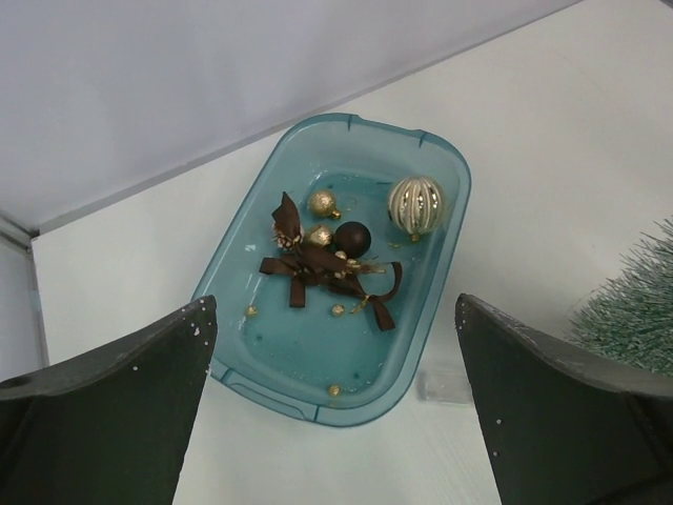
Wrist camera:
Measured point to point, point [631, 166] and the teal tub at [442, 158] are 283 millimetres apart.
The camera sees the teal tub at [442, 158] at a depth of 512 millimetres.
Along the camera's viewing axis, point [305, 53] is 585 millimetres out.
Point [76, 439] has a depth from the camera of 70 millimetres.
